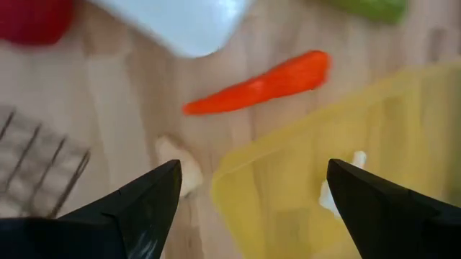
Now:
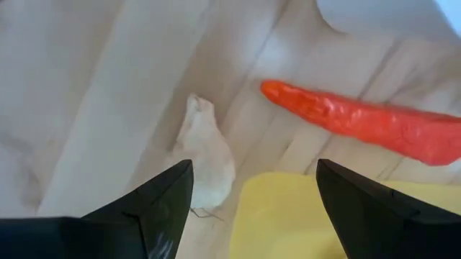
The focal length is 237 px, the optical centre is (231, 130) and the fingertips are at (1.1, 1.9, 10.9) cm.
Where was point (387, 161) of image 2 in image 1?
[304, 99]
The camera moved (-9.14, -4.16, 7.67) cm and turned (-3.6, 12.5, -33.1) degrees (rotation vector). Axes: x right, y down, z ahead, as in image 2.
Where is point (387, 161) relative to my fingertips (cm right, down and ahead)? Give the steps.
In image 1: (304, 99)
Lens distortion: small
With the camera's turn undone = (304, 99) rotated by (3.6, -12.5, 33.1) degrees = (262, 115)
Shift in x = 262 - 387 = -125 px
Pixels from centre = 262 - 231 = 31 px
Depth = (focal length · move right - pixels from centre · move ahead) / shift = (237 · (-9.14) - 31 · 7.67) / (-125) = (-2166.18 - 237.77) / (-125) = -2403.95 / (-125) = 19.2 cm
Right of the camera ≈ 12.8 cm
Down from the camera ≈ 2.6 cm
From the fingertips = (right, down, depth) - fingertips = (12.8, 2.6, 19.2) - (1.1, 1.9, 10.9) = (11.7, 0.7, 8.3) cm
Between the fingers? no
